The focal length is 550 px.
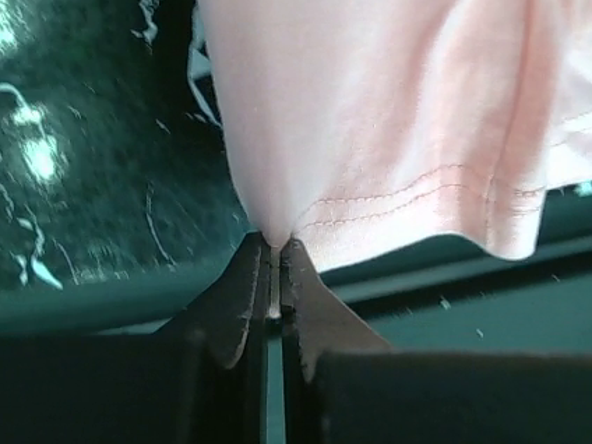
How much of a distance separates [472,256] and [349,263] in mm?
65

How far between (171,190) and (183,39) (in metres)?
0.046

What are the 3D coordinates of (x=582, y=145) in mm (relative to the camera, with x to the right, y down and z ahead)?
(96, -26, 182)

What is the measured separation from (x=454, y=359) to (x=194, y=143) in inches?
5.17

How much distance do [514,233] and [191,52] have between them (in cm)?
11.3

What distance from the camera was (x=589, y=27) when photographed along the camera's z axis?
15.5cm

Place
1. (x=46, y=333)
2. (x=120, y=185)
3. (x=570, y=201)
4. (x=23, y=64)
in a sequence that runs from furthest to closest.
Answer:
(x=570, y=201) > (x=46, y=333) > (x=120, y=185) > (x=23, y=64)

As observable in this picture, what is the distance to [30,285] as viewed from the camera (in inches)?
6.72

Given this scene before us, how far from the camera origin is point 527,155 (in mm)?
164

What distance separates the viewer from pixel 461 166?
170 millimetres

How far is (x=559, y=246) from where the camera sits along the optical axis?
8.86 inches

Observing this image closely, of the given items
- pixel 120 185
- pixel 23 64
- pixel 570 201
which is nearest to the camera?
pixel 23 64

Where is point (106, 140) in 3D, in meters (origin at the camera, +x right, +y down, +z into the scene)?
(-0.053, -0.023, 0.149)

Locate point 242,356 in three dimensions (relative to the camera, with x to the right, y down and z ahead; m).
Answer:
(-0.008, 0.019, 0.079)

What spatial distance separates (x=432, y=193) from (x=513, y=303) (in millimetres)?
90

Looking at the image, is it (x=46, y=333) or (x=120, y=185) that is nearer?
(x=120, y=185)

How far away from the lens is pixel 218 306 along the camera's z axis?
0.313 feet

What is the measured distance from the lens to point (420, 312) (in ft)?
0.727

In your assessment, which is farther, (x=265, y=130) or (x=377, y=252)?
(x=377, y=252)

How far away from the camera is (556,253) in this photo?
22.7 centimetres

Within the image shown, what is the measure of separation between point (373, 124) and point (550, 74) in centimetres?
5.3

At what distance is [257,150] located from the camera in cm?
14.6

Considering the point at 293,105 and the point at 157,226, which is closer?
the point at 293,105
